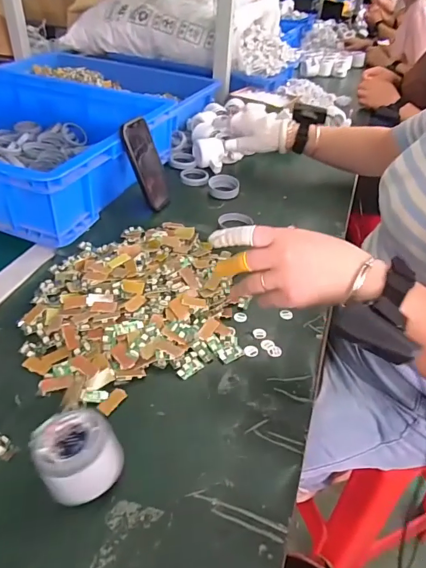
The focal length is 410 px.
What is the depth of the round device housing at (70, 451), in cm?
35.4
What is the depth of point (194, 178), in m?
0.84
